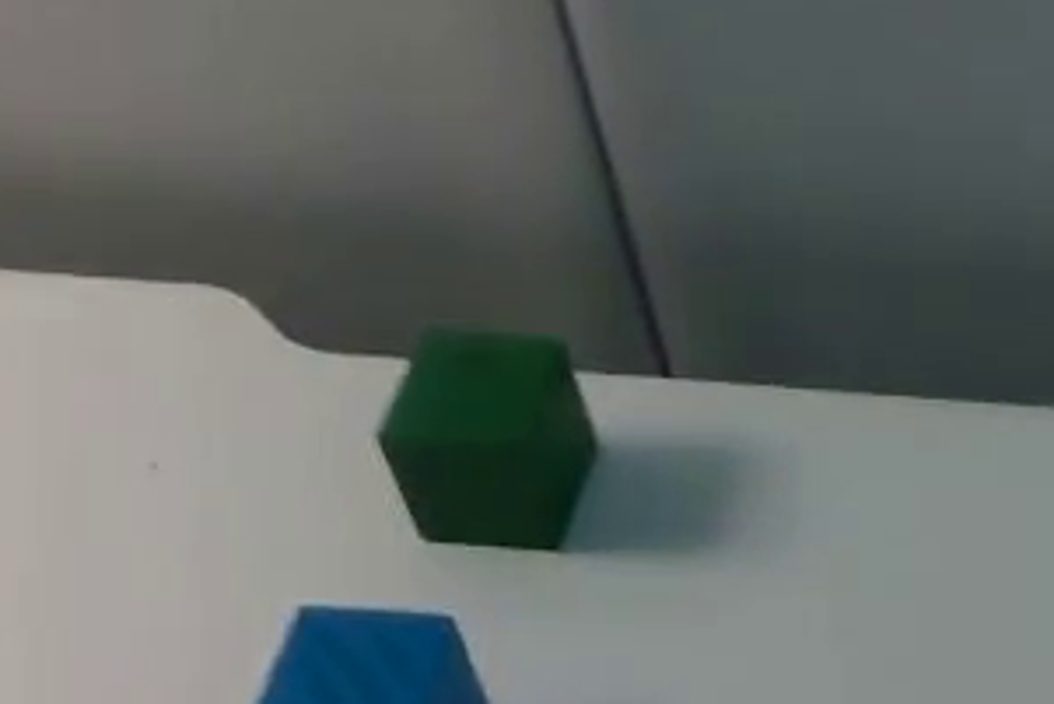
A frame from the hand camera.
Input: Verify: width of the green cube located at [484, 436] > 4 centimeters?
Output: yes
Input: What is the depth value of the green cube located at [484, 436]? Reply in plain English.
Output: The camera is separated from the green cube located at [484, 436] by 667 millimeters.
